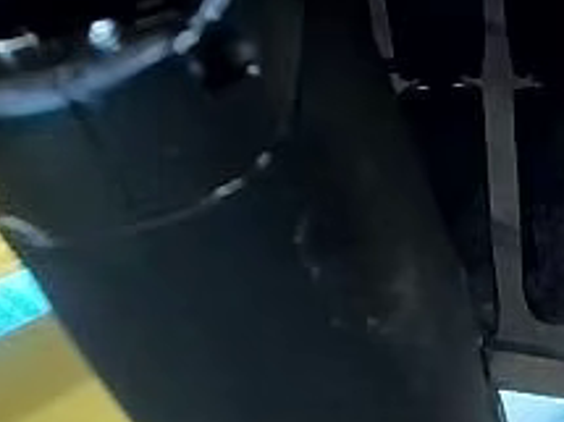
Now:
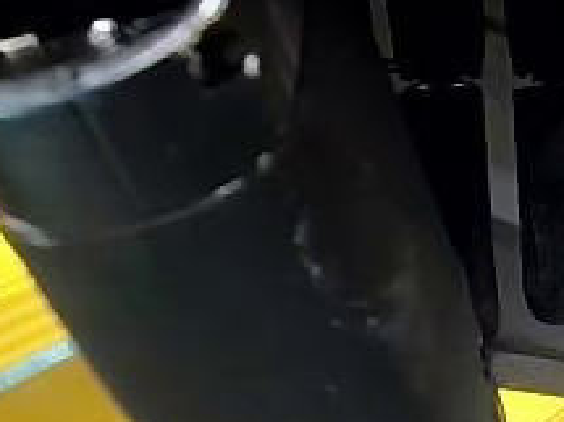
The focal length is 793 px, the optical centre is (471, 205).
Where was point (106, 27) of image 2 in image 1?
on the gripper
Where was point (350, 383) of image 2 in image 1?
on the gripper
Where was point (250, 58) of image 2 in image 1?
on the gripper
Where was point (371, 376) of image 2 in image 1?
on the gripper
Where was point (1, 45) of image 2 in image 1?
on the gripper
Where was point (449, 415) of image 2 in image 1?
on the gripper
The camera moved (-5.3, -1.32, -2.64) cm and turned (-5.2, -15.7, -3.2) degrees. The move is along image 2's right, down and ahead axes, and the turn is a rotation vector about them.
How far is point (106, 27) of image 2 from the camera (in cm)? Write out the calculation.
Same point in image 1: it moves with the camera, so can't triangulate
Estimated depth ≈ 5.0 cm
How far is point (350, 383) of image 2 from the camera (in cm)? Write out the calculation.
Same point in image 1: it moves with the camera, so can't triangulate
Estimated depth ≈ 6.4 cm
